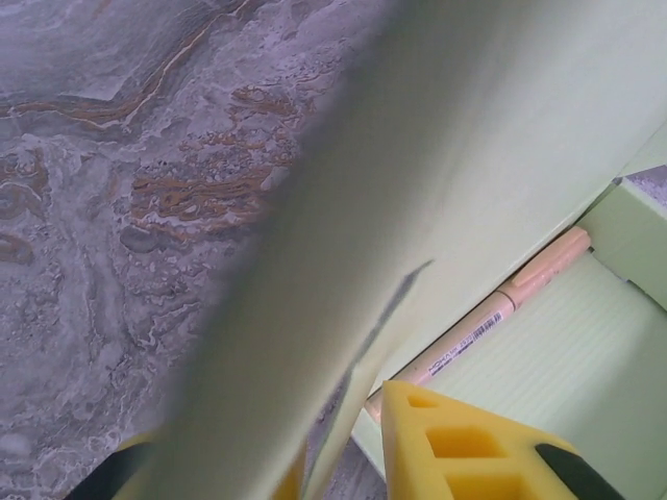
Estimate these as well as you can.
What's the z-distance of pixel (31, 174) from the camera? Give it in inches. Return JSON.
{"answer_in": 6.7}

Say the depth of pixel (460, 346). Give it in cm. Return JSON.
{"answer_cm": 17.2}

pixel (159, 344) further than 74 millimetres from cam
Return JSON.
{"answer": true}

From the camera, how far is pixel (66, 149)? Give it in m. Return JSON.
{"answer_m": 0.176}

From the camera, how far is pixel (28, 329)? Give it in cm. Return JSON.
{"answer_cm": 15.4}

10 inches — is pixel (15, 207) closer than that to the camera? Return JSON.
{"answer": true}

